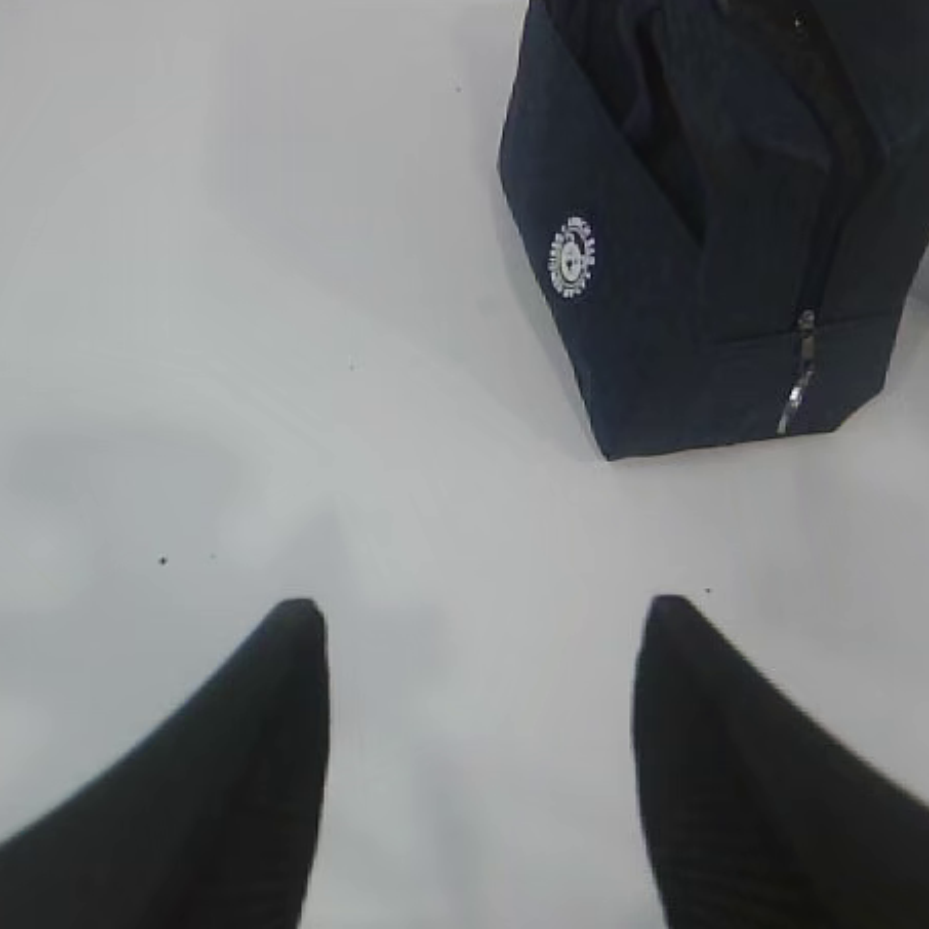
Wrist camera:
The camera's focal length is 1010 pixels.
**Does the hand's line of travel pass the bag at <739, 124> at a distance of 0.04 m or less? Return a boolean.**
False

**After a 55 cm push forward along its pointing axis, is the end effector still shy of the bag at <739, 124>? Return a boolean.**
False

